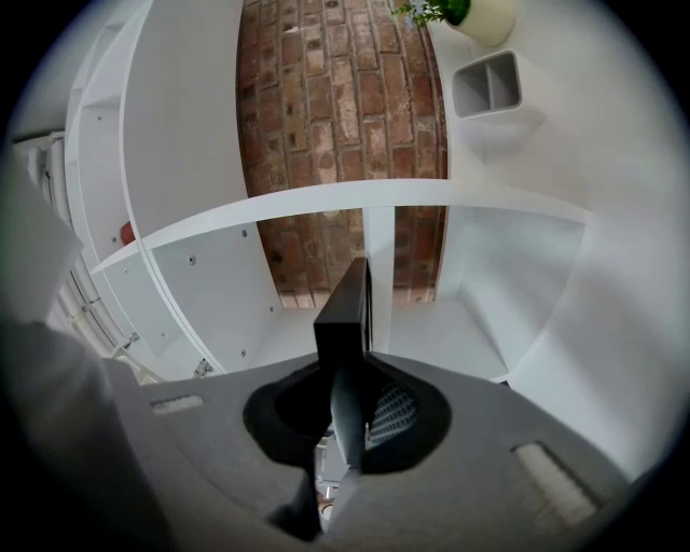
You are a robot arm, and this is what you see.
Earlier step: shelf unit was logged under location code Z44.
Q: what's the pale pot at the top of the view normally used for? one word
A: Planting
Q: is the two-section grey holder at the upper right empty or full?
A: It looks empty.
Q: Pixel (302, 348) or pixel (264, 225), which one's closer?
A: pixel (302, 348)
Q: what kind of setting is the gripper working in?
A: It's in front of a white shelving unit with a brick-patterned backing.
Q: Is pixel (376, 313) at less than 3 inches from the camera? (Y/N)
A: N
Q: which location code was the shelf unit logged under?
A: The shelf unit was logged under location code Z44.
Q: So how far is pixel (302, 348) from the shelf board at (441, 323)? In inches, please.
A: approx. 12.1 inches
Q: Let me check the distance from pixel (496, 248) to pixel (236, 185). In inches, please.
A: approx. 21.2 inches
